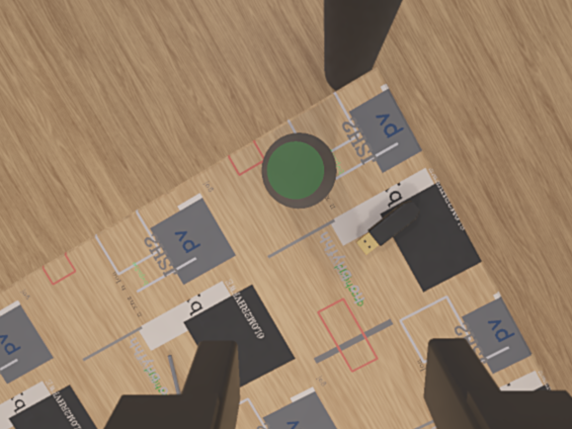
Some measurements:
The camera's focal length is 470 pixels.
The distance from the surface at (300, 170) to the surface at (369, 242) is 12cm.
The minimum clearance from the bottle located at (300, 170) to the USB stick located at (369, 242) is 4cm.
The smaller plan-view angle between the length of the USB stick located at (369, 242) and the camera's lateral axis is 40°.
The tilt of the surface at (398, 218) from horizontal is 0°.
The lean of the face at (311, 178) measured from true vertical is 90°.
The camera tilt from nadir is 7°.
